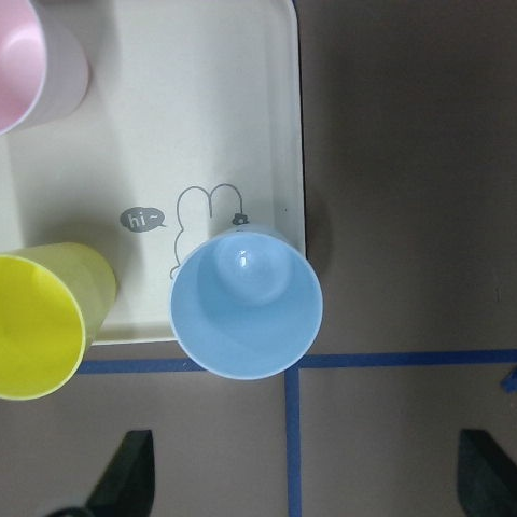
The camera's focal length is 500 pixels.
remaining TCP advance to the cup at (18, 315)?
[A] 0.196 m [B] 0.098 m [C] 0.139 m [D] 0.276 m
[C]
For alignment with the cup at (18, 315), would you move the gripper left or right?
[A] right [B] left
[B]
